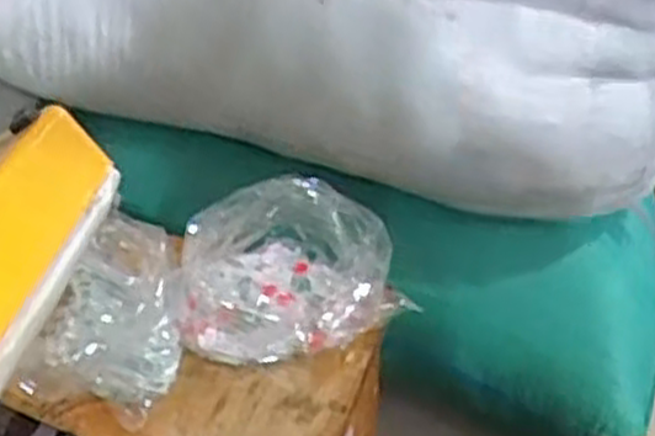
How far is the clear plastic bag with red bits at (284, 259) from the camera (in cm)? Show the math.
Edge pixels: (182, 305), (417, 307)
Physical size ~ 21.9 cm
Size in pixels = sqrt((417 - 182)**2 + (307 - 305)**2) = 235 px
Focal length ~ 960 px
Distance = focal length * physical size / size in pixels = 960 * 21.9 / 235 = 89.5 cm
